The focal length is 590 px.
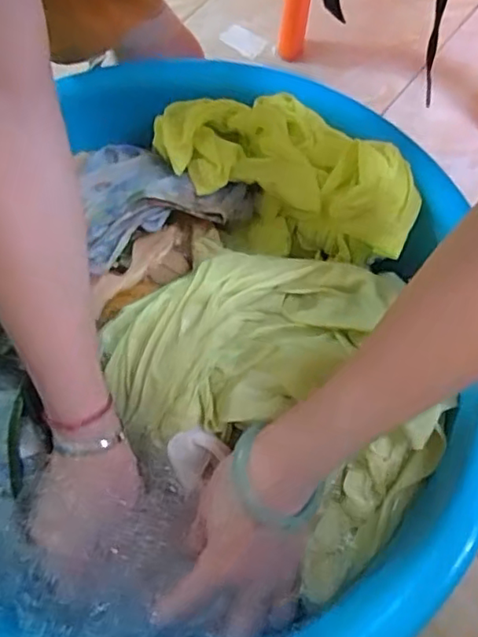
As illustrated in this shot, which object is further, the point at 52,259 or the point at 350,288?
the point at 350,288

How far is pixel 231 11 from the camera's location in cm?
78.5

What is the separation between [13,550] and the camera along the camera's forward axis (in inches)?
16.76

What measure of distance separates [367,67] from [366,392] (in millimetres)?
550

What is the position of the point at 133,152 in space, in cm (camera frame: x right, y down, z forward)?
(-8.5, -13.6, 49.4)

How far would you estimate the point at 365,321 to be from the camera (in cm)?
40.3

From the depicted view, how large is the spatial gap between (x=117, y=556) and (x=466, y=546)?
0.226 meters

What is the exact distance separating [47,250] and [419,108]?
0.499 m

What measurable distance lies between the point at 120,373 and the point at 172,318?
61mm

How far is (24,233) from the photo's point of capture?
34.4 cm

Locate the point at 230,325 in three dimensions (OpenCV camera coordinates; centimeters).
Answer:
(-0.5, 0.4, 42.9)

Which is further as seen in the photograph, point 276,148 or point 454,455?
point 276,148

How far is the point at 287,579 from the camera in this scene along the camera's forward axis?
38.9 centimetres

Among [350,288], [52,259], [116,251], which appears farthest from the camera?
[116,251]

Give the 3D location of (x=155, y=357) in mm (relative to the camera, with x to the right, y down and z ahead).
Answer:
(-59, 28, 435)

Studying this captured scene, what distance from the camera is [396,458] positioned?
0.412 metres

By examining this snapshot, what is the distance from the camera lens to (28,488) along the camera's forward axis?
1.417ft

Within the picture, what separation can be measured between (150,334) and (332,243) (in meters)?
0.156

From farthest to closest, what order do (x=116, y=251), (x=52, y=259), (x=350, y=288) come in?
(x=116, y=251) → (x=350, y=288) → (x=52, y=259)

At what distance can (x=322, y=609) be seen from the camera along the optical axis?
0.387m

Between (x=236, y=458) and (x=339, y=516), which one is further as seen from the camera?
(x=339, y=516)

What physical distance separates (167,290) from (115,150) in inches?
5.15

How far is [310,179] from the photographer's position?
449 millimetres
